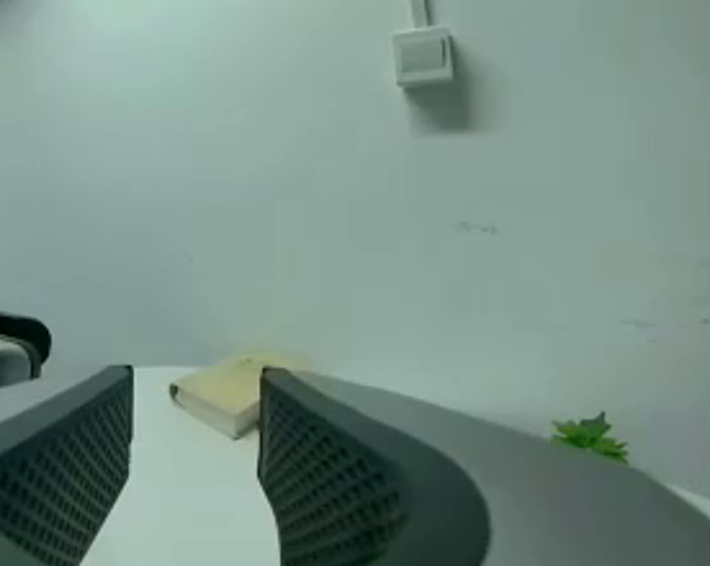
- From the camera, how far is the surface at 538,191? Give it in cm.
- 60.4 cm
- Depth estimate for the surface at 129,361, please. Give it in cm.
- 100.1 cm
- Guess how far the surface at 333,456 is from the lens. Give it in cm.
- 9.4 cm
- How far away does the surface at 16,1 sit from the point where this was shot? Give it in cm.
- 89.1 cm
